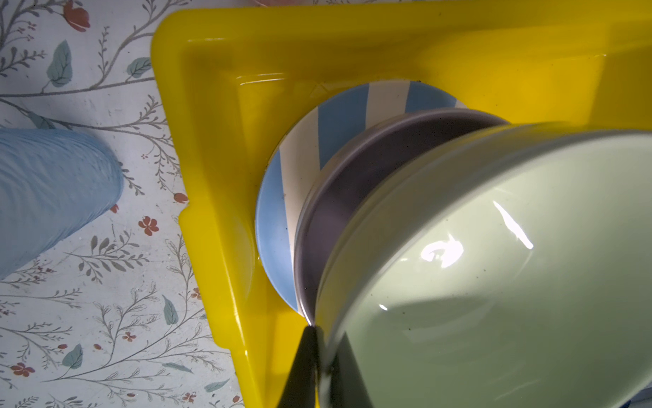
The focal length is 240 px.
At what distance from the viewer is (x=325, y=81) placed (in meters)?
0.198

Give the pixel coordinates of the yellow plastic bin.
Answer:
[218, 100]

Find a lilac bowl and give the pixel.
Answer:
(350, 182)

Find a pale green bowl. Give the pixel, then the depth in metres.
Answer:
(497, 284), 0.137 metres

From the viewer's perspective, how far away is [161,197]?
21.0cm

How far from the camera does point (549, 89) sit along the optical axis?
0.746ft

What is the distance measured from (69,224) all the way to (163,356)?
7.15 inches

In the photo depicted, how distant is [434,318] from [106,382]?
35.1 cm

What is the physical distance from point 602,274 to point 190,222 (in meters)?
0.194

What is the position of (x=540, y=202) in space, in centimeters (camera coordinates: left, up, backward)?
(-9.7, 0.1, -10.9)

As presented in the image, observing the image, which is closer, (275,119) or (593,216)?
(593,216)

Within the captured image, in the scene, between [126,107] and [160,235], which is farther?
[160,235]

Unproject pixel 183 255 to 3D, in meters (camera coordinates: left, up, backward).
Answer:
(0.138, -0.047, -0.229)

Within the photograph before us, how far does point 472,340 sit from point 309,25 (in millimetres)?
179

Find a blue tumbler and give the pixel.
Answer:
(38, 196)

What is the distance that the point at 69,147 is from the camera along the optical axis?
159 mm

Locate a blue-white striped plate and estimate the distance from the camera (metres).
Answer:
(302, 156), 0.171 metres

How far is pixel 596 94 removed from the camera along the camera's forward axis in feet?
0.766

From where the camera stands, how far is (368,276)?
0.215 ft

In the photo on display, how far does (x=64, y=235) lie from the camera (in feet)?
0.511

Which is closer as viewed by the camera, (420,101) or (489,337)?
(489,337)

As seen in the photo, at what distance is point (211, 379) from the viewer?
28.1cm
